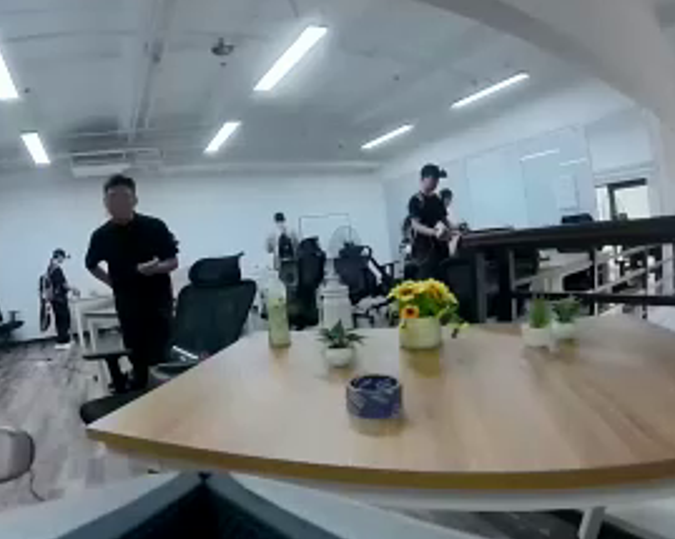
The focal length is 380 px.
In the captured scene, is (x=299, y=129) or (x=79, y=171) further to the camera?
(x=299, y=129)

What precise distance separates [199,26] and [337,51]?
68.07 inches

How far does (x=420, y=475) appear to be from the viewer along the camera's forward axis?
0.429 meters

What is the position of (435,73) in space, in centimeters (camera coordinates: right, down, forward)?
(148.0, -273.0, 529.0)

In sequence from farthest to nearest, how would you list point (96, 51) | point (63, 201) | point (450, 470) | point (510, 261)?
point (63, 201) → point (96, 51) → point (510, 261) → point (450, 470)

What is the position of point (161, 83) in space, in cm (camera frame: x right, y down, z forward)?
(-207.1, -240.5, 418.6)

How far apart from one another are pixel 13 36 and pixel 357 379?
410.0 cm

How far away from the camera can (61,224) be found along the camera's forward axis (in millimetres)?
4725

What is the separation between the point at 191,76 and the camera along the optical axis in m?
4.211

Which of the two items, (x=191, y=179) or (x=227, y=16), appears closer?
(x=227, y=16)

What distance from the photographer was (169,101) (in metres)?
4.642

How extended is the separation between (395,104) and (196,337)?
5.614 meters

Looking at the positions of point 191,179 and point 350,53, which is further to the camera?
point 191,179

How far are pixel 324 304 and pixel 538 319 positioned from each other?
0.518 m

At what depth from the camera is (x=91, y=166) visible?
4.885 m

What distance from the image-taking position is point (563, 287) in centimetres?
243.6

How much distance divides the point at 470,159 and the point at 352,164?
186.0 cm

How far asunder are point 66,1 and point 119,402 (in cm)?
330.0

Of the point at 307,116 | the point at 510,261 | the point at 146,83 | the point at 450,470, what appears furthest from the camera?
the point at 307,116

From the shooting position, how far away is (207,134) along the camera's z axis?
18.306ft

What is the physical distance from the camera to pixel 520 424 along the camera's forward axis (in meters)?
0.521

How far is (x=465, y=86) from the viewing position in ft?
18.674

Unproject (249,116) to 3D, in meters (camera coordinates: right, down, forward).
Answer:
(-1.260, -2.394, 5.604)
